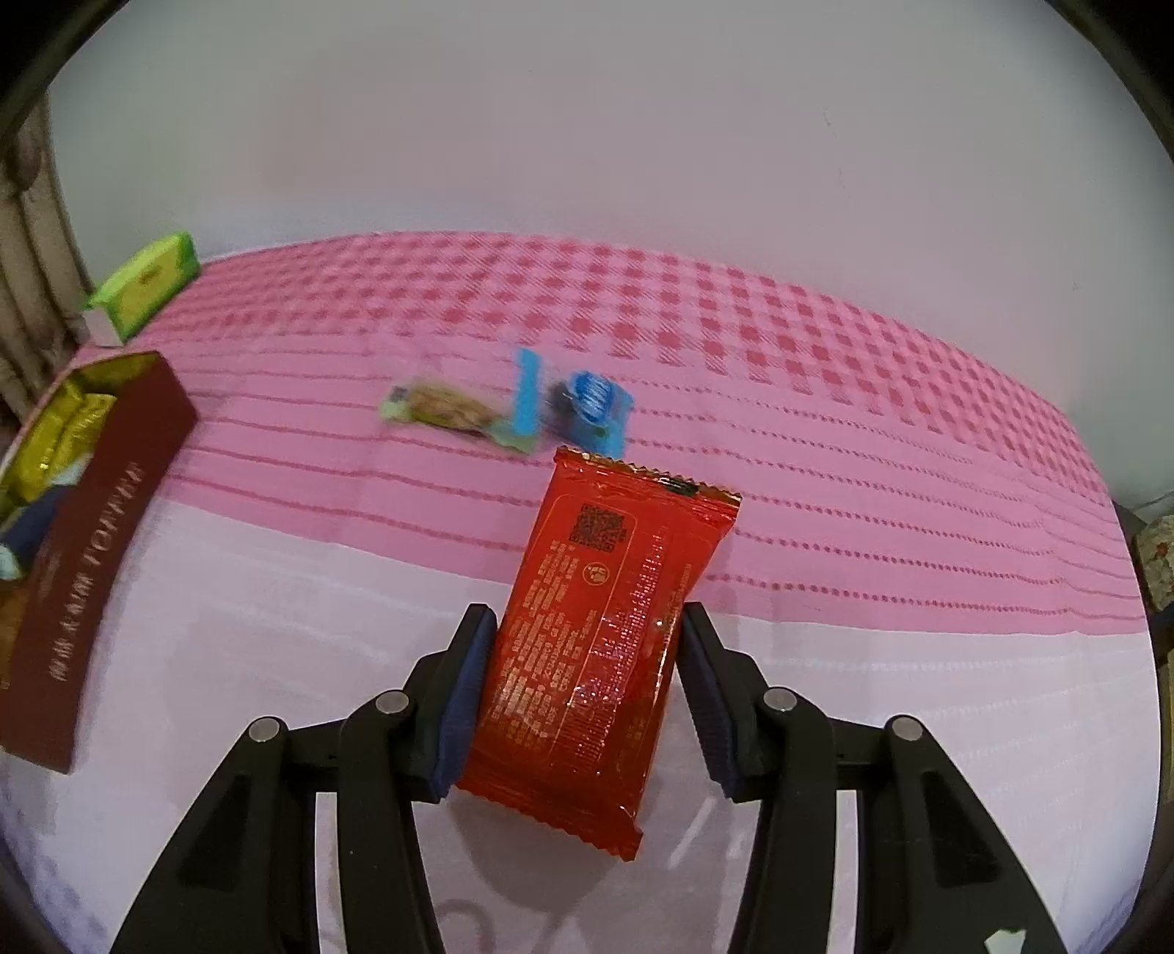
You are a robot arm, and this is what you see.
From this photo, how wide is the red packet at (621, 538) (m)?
I'd estimate 0.043 meters.
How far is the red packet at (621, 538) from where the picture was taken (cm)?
Estimated at 12.5 centimeters.
